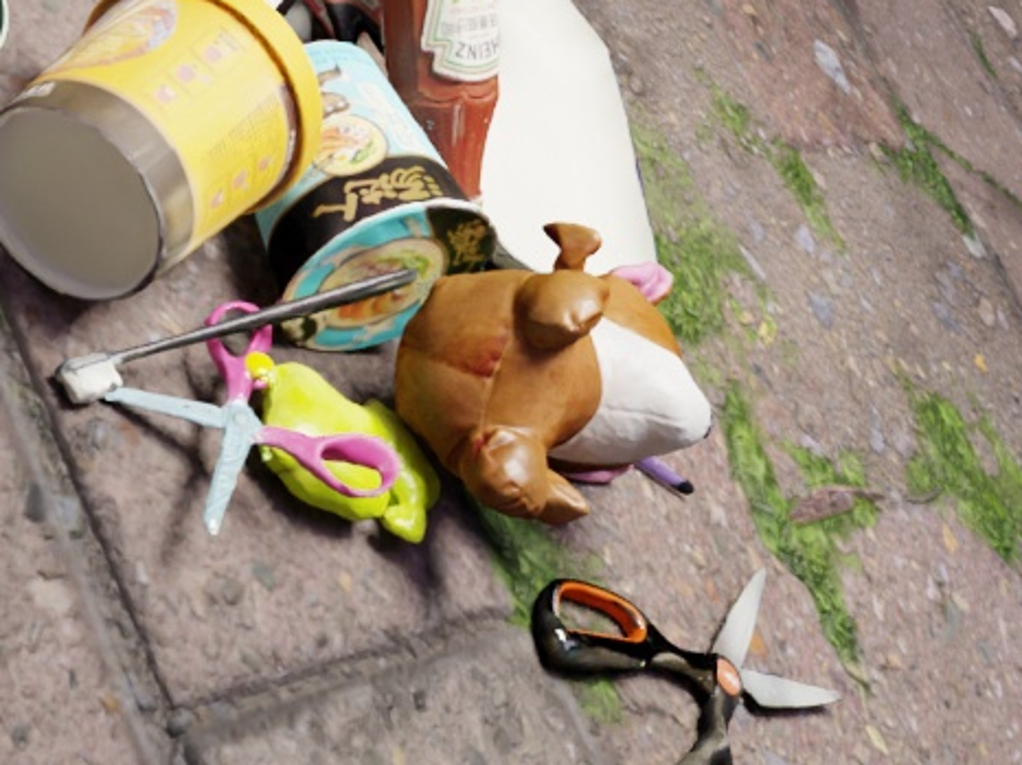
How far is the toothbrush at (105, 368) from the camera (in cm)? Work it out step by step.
Edge pixels: (58, 389), (416, 270)
Real size across the line of sight ≈ 16.2 cm
Size in the image = √((416 − 58)² + (389 − 270)²) = 377 px
Focal length ≈ 2010 px
Depth = focal length × real size / size in the image = 2010 × 16.2 / 377 = 86.4 cm
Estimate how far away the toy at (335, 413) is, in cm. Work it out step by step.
Edge pixels: (258, 403), (440, 492)
Real size across the line of sight ≈ 9.1 cm
Size in the image = √((440 − 258)² + (492 − 403)²) = 203 px
Depth = focal length × real size / size in the image = 2010 × 9.1 / 203 = 90.1 cm
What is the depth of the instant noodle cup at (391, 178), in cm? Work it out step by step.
Edge pixels: (356, 44), (356, 352)
Real size across the line of sight ≈ 14.7 cm
Size in the image = 352 − 44 = 308 px
Depth = focal length × real size / size in the image = 2010 × 14.7 / 308 = 95.9 cm
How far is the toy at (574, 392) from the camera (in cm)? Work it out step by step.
Edge pixels: (545, 225), (680, 485)
Real size across the line of sight ≈ 14.1 cm
Size in the image = √((680 − 545)² + (485 − 225)²) = 293 px
Depth = focal length × real size / size in the image = 2010 × 14.1 / 293 = 96.7 cm
